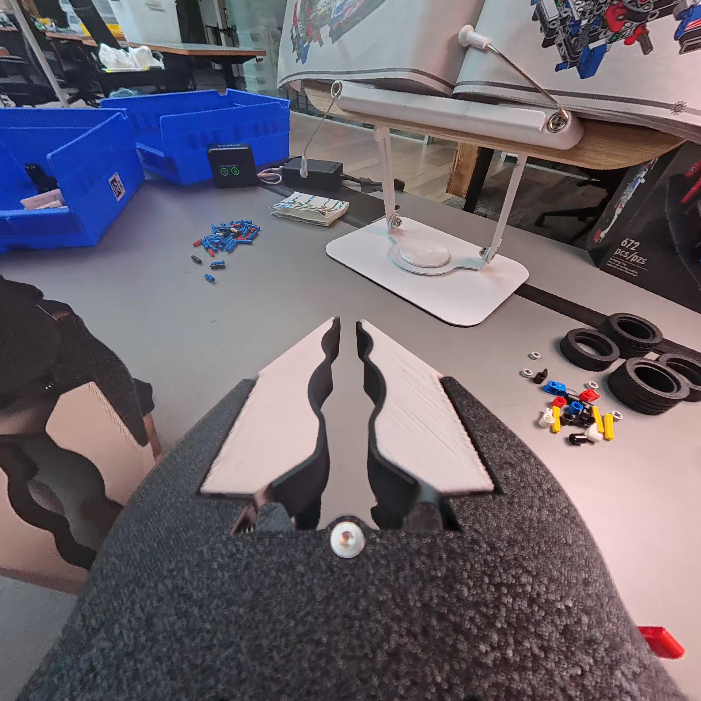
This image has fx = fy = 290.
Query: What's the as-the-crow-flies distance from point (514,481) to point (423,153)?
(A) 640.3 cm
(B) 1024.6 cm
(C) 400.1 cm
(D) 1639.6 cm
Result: C
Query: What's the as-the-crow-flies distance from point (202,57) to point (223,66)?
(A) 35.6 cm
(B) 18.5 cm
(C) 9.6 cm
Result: B
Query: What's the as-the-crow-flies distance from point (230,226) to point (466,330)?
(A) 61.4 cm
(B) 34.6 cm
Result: B
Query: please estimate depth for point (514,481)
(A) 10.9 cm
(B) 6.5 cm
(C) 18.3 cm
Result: B
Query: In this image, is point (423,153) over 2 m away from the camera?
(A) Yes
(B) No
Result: A
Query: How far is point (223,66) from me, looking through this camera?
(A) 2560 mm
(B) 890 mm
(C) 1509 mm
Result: A
